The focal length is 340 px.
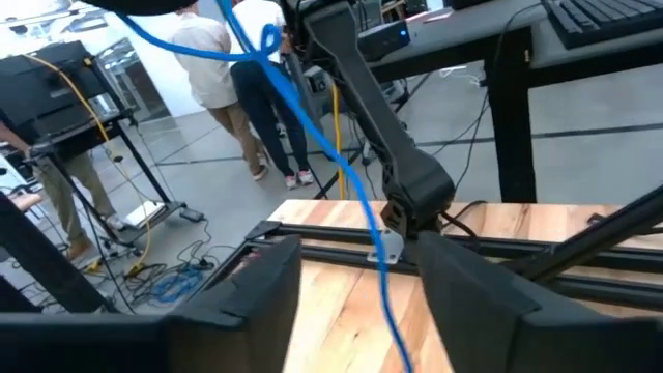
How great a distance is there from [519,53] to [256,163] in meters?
2.664

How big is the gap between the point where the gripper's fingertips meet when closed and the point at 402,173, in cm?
31.8

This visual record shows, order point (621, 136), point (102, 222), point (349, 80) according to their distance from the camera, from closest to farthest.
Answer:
point (349, 80) < point (621, 136) < point (102, 222)

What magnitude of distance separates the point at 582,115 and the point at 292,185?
2.081 m

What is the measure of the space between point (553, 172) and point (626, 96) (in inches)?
38.25

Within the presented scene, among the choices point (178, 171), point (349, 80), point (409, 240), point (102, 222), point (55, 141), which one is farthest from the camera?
point (178, 171)

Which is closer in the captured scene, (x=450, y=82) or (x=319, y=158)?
(x=319, y=158)

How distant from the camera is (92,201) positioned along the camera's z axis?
2.758 m

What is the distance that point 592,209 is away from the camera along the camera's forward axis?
0.490m

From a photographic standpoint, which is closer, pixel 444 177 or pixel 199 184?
pixel 444 177

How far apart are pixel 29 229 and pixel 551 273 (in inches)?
76.96

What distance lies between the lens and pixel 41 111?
213.8 cm

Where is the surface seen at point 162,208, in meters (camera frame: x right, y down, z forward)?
(-1.461, 0.163, 2.836)

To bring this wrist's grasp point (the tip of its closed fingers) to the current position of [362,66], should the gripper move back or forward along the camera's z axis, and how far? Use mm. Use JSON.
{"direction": "forward", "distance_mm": 311}

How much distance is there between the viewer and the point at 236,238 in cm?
236.5

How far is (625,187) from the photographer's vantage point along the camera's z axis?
4.960 ft

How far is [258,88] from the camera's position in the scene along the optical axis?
7.742 feet

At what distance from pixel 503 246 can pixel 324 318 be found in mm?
267

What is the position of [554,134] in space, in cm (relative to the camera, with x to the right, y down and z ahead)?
(136.0, -34.2, 205.3)

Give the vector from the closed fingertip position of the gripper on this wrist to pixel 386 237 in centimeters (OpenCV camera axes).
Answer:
(7.4, 5.8, 42.8)

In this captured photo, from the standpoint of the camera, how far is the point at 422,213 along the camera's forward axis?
0.424 meters

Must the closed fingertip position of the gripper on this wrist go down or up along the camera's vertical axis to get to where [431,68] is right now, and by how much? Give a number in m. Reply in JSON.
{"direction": "up", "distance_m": 0.279}

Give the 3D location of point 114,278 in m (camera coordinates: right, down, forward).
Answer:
(-1.542, 0.621, 2.332)

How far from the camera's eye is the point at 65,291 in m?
1.633

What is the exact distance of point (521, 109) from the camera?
704 mm

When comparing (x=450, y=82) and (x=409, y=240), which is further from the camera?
(x=450, y=82)

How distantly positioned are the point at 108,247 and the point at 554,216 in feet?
10.682
